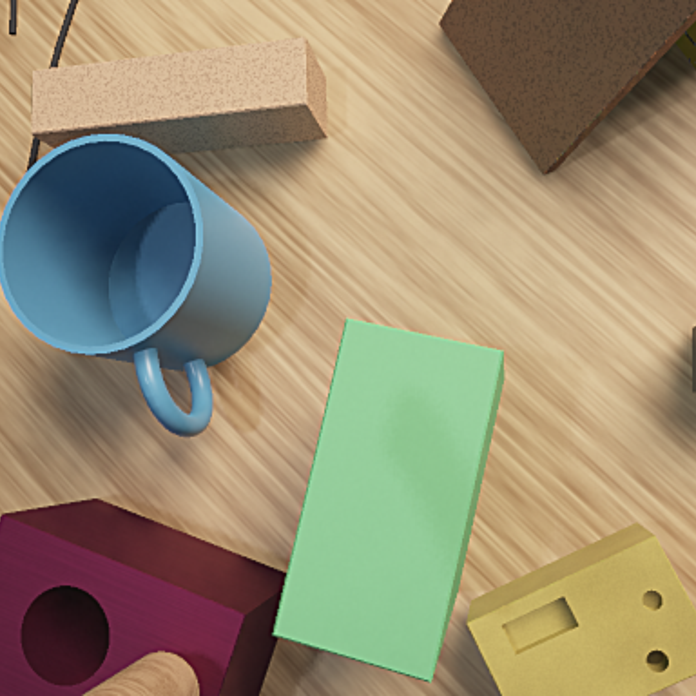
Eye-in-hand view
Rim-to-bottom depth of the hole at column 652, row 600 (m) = 0.005
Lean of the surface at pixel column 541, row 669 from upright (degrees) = 90
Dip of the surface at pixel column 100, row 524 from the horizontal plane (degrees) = 90
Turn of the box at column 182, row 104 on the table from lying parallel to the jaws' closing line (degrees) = 1
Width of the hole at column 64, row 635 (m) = 0.039
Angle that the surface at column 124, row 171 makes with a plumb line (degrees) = 0
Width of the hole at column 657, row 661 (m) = 0.008
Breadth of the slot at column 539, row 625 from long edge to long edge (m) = 0.013
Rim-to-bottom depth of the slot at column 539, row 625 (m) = 0.006
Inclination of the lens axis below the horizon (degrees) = 77
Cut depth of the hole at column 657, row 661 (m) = 0.011
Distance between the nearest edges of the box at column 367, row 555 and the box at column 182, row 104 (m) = 0.118
